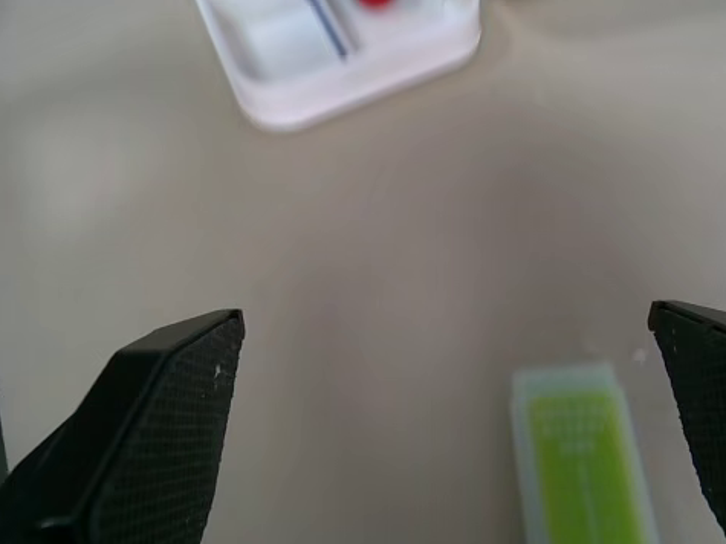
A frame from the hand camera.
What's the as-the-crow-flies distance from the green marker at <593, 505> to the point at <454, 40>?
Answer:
14.9 cm
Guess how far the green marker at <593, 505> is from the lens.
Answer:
12.3 cm
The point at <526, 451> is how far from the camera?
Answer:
13.4 cm
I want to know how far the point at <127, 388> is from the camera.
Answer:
6.9 cm
